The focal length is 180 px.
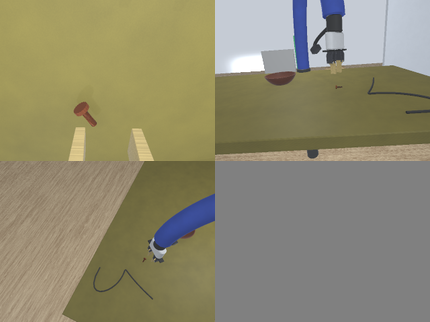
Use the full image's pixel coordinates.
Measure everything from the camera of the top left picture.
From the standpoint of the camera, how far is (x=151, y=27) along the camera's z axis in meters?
0.134

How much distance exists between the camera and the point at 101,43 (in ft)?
0.452

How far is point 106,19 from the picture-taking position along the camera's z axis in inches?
5.12

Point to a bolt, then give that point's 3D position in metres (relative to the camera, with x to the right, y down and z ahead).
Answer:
[83,111], at (-0.021, 0.027, 0.151)

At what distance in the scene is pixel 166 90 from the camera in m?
0.160

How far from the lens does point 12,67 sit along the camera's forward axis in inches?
5.66

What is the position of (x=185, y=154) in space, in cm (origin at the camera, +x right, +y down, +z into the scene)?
(8.6, 8.4, 20.2)

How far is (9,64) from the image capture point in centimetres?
14.2

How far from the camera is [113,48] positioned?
0.140 metres

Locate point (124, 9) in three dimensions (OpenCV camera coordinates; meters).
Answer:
(0.010, -0.045, 0.128)

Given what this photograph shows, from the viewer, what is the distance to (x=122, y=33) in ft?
0.444
